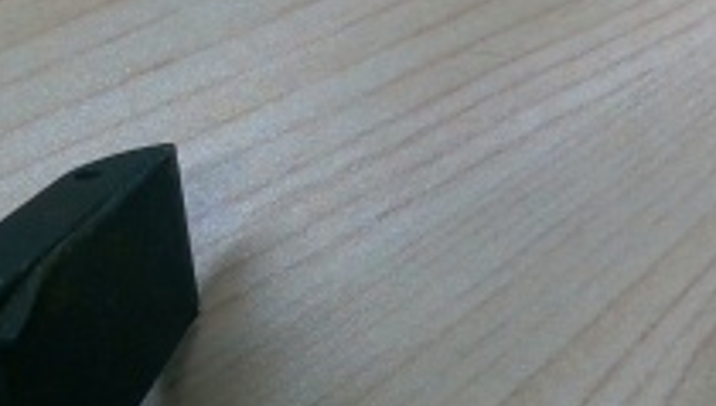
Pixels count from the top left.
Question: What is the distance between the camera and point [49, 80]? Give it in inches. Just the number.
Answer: 3.9

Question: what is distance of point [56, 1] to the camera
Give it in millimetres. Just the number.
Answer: 104

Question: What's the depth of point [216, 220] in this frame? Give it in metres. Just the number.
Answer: 0.088

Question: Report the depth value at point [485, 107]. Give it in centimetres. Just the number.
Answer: 8.9

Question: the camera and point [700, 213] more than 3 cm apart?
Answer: yes

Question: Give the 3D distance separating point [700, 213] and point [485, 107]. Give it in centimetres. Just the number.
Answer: 2.8

